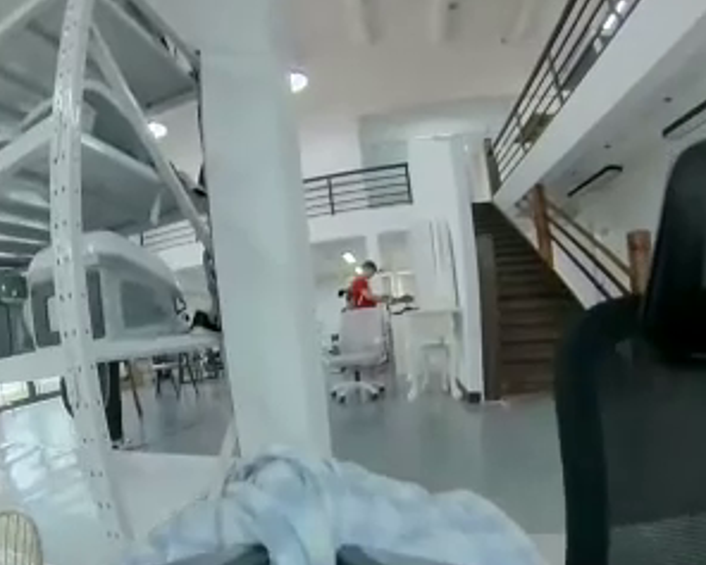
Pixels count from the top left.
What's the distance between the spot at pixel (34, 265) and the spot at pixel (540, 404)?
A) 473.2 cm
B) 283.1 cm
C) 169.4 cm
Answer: B) 283.1 cm
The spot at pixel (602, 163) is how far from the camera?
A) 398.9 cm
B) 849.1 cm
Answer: A) 398.9 cm
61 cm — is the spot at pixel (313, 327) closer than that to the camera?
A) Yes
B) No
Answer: B) No
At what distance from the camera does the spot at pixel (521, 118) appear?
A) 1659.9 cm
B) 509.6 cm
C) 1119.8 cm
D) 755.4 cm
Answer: B) 509.6 cm
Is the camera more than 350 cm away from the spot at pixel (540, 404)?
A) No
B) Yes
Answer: A) No
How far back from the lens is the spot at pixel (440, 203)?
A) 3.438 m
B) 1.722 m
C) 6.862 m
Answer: A) 3.438 m
